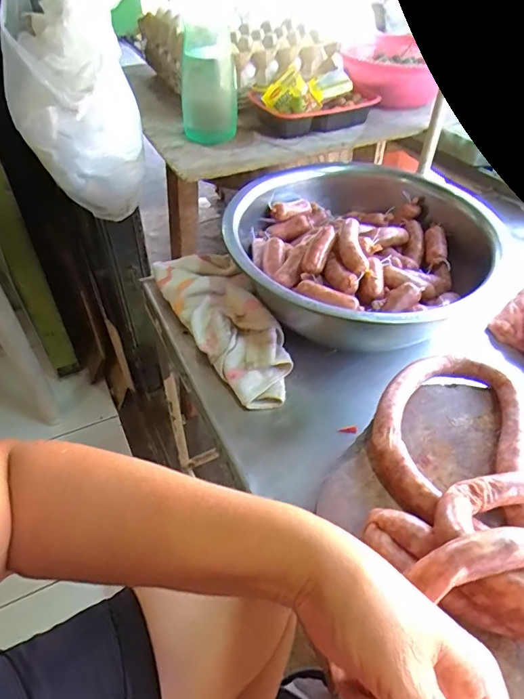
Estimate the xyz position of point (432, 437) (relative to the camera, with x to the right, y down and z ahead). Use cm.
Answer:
(16.0, 8.2, 44.4)

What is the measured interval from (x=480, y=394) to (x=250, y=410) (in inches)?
10.11

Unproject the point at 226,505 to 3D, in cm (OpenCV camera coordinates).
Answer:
(-2.0, 8.8, 26.7)

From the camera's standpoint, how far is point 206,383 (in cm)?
61.2

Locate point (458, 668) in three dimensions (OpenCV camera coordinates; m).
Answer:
(0.087, 0.141, 0.209)

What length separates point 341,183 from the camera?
78.7 centimetres

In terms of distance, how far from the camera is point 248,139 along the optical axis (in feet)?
2.61

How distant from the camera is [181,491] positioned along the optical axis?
280 millimetres

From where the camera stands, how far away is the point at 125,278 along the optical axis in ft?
3.78

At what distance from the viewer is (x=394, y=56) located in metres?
0.96

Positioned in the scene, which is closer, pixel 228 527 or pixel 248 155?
pixel 228 527

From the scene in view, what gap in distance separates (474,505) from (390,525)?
70mm

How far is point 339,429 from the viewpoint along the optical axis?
0.57 meters

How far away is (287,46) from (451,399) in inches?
27.90

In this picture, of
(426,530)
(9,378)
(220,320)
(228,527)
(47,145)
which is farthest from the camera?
(9,378)

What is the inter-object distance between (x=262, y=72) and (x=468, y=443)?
2.493 feet

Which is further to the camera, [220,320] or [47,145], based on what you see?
[47,145]

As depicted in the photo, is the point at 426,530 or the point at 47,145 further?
the point at 47,145

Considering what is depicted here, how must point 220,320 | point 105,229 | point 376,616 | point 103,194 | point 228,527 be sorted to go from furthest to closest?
point 105,229
point 103,194
point 220,320
point 228,527
point 376,616

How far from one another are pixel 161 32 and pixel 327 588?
102.8 centimetres

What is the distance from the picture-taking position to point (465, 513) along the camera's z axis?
343 millimetres

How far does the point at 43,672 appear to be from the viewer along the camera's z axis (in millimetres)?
392

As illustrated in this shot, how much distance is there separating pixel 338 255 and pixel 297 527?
0.44 meters
